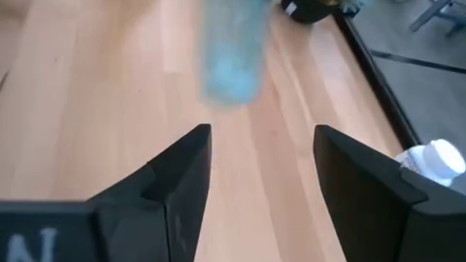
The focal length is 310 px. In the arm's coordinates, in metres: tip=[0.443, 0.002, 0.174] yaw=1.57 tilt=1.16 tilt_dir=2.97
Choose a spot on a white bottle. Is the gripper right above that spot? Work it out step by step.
White bottle: at (434, 160)
Where the gripper would land: below the picture
Error right in the picture ≈ 0.265 m
Error up in the picture ≈ 0.114 m
Picture right, in the arm's axes = (cos(yaw), sin(yaw)) = (cos(1.57), sin(1.57)) = (0.001, 1.000)
Picture up, in the arm's axes = (-sin(yaw), cos(yaw)) = (-1.000, 0.001)
Move = error right × picture right + error up × picture up = 0.265 × (0.001, 1.000) + 0.114 × (-1.000, 0.001) = (-0.114, 0.265) m
Target = tip + move = (0.443, 0.002) + (-0.114, 0.265) = (0.329, 0.267) m
Length of the move = √((-0.114)² + 0.265²) = 0.288 m
Lined up (within 0.02 m)? 0.288 ≥ 0.02, so no
